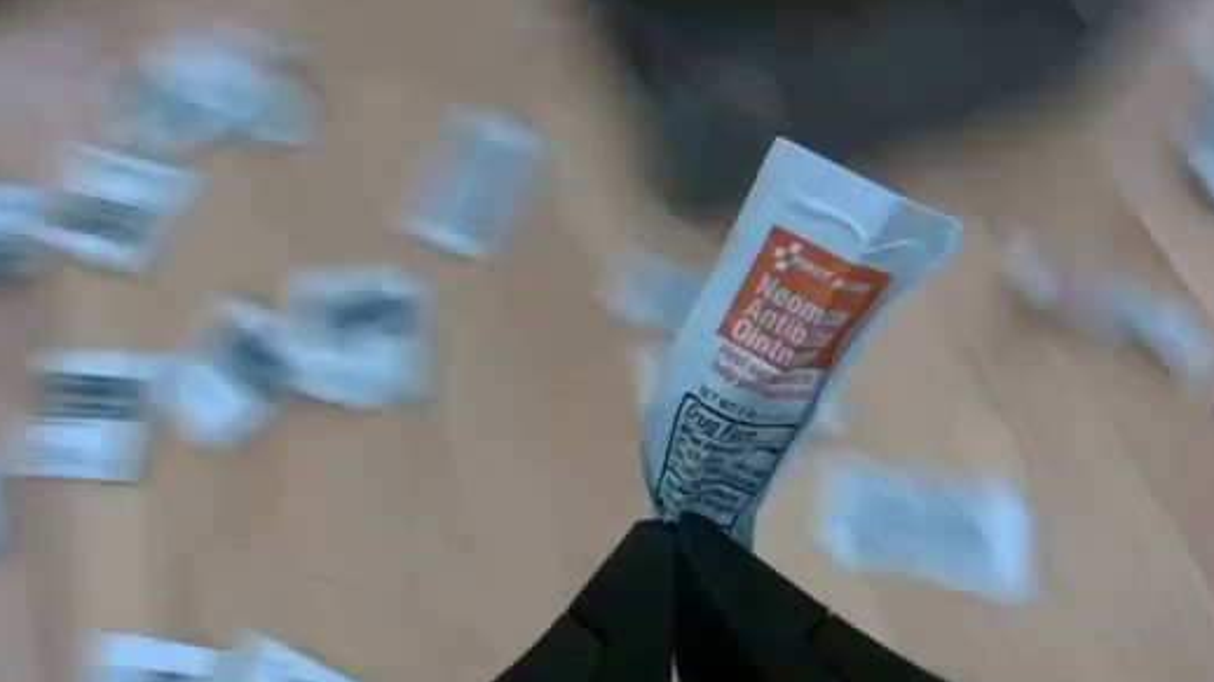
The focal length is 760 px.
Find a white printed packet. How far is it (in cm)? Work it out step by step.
Location: (90, 420)
Opposite edges: (78, 478), (102, 351)
Apparent size = sqrt((102 - 78)^2 + (478 - 351)^2) = 129 px
Physical size ≈ 5.5 cm
Depth = focal length * physical size / apparent size = 760 * 5.5 / 129 = 32.4 cm
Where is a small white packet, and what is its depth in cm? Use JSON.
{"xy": [472, 193], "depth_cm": 31.7}
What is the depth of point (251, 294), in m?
0.320
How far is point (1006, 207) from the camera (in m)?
0.275
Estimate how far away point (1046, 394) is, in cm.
25.2
